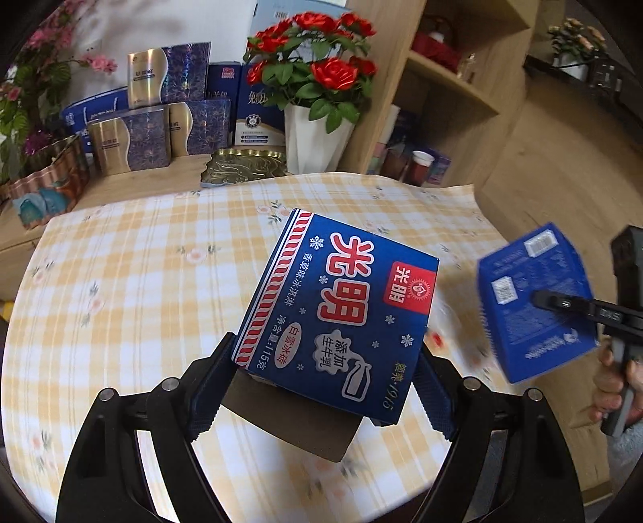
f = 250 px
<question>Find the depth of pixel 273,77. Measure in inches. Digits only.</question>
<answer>15.1</answer>
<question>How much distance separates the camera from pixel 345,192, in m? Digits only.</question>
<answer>0.528</answer>
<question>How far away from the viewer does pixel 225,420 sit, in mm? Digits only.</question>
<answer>195</answer>
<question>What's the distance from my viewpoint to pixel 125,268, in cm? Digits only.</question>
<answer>27.3</answer>
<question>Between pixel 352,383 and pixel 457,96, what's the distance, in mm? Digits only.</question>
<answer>952</answer>
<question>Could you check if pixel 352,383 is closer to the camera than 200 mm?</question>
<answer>Yes</answer>
